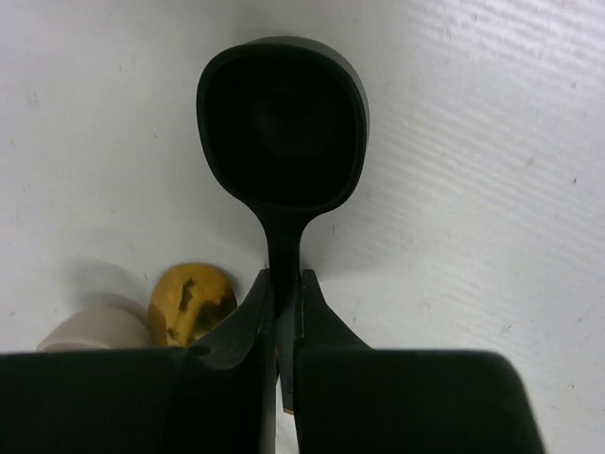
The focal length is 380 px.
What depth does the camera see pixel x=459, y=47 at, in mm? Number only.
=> 104
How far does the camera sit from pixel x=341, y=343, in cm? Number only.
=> 8
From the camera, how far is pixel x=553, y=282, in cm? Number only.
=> 14
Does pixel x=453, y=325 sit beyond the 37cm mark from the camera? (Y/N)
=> N
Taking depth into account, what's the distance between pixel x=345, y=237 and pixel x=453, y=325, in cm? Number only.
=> 6
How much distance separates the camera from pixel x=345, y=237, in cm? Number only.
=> 14
